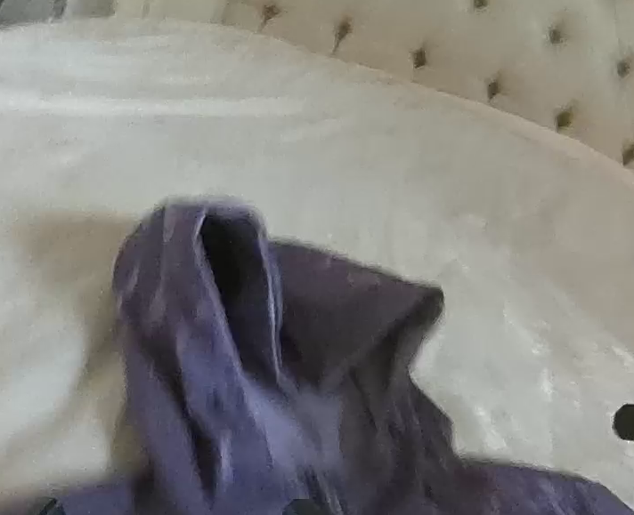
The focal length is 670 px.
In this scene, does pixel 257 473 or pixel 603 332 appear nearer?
pixel 257 473

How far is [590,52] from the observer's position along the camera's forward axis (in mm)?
1083

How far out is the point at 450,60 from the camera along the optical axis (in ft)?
3.77

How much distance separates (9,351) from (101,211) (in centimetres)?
18.5

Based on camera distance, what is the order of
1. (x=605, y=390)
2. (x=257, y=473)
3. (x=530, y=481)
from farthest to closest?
1. (x=605, y=390)
2. (x=530, y=481)
3. (x=257, y=473)

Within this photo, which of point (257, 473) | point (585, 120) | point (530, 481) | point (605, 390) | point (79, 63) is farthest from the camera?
point (585, 120)

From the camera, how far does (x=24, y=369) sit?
31.1 centimetres

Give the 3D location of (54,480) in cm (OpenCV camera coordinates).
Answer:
(-11.2, 9.6, 25.8)

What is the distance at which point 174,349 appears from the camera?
309 millimetres

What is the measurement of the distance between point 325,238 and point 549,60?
0.76 meters

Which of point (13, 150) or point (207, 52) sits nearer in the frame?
point (13, 150)

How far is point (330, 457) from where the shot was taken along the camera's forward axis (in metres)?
0.33

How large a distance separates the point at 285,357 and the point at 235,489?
0.10 m

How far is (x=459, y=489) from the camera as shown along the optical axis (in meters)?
0.34

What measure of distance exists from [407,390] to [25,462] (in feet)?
0.69

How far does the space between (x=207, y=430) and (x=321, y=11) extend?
40.80 inches

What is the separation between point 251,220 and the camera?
30.8 centimetres

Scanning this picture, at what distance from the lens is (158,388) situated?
0.31 metres

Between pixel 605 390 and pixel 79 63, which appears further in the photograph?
pixel 79 63

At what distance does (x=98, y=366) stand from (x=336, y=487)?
0.14 m

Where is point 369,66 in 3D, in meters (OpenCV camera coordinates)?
(0.107, -0.353, 1.186)

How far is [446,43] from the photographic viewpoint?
1141mm

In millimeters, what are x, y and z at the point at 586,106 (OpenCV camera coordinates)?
(498, -284, 1116)
